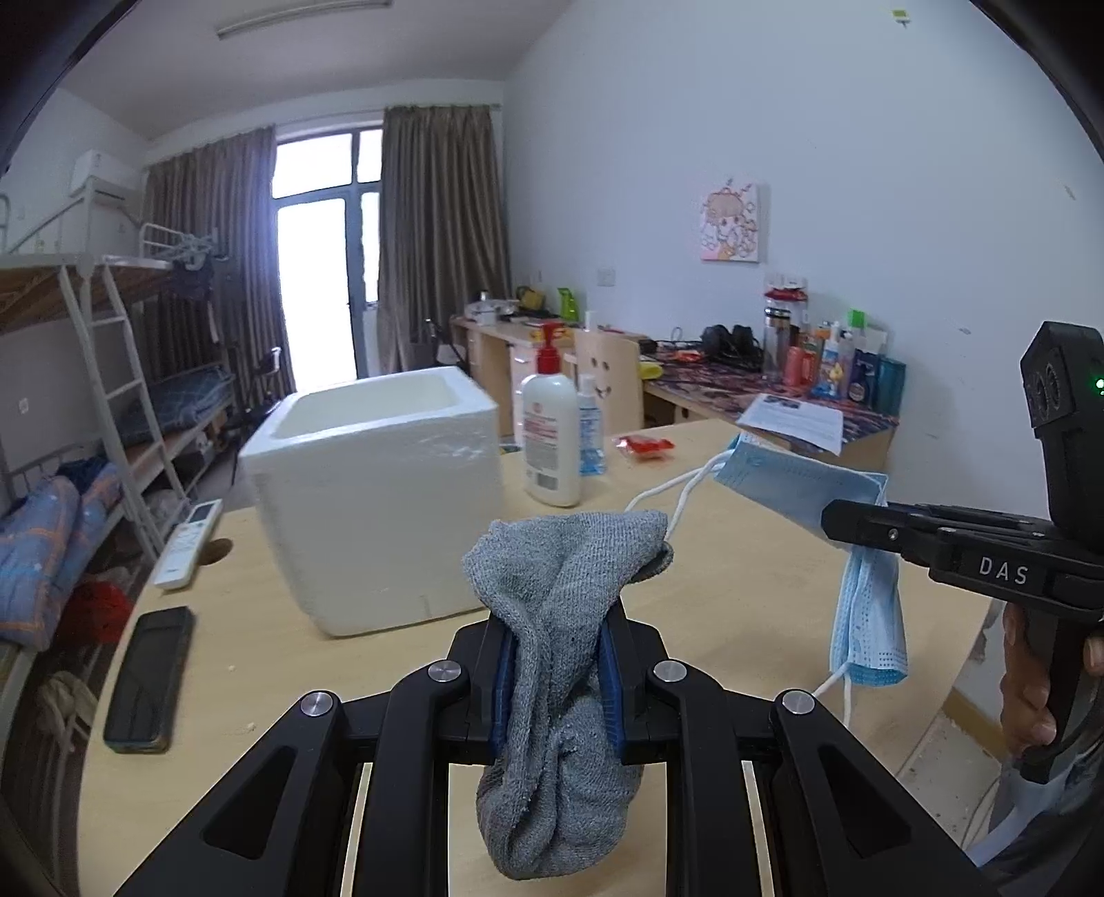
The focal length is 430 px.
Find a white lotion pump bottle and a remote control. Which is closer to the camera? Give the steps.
White lotion pump bottle: at (550, 400), depth: about 42.2 cm
Remote control: at (197, 534), depth: about 37.2 cm
Depths: 37.2 < 42.2
Closer: remote control
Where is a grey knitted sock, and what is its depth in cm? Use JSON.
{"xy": [557, 792], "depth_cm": 7.6}
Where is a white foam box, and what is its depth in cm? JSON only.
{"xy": [373, 481], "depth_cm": 25.0}
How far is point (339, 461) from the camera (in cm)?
23.6
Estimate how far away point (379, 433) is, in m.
0.240
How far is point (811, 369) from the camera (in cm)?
102.5
